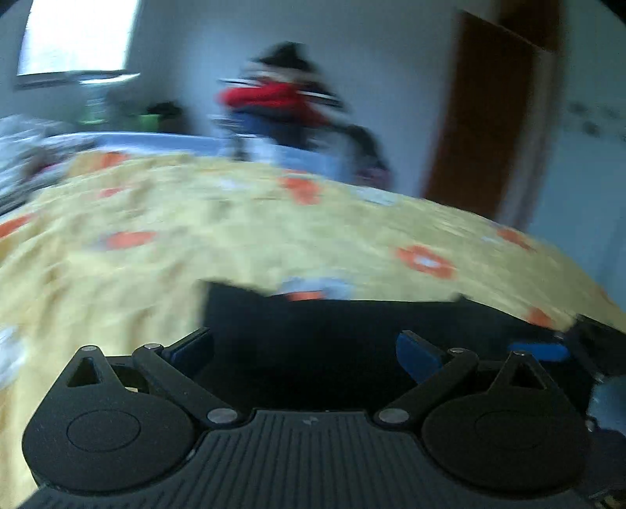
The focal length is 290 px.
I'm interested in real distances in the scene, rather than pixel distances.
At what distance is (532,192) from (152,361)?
5.809 feet

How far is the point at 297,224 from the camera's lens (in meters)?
0.451

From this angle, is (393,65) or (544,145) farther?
(393,65)

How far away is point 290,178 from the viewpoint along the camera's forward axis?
677 mm

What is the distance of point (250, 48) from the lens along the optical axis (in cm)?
193.5

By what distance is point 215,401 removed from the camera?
0.066m

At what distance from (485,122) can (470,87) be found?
0.320 metres

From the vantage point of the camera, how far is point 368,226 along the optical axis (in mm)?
502

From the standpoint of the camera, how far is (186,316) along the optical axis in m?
0.239

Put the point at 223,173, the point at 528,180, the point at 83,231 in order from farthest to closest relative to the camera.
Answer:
the point at 528,180
the point at 223,173
the point at 83,231

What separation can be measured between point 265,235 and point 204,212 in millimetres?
102

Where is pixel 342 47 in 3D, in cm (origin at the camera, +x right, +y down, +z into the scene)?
(27.0, -173.7, 187.5)

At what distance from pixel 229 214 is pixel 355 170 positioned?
5.529ft

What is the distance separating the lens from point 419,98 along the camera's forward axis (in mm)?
2002

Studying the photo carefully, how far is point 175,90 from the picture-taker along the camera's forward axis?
2150mm

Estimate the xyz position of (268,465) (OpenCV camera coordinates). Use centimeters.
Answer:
(-0.8, 3.8, 4.5)

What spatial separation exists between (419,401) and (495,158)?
2670mm

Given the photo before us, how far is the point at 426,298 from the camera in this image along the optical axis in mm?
332

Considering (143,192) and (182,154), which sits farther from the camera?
(182,154)

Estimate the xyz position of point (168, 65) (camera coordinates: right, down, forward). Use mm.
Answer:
(-1334, -1845, 2031)

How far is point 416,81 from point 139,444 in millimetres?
2591

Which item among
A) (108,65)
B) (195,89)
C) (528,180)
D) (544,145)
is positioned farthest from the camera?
(195,89)
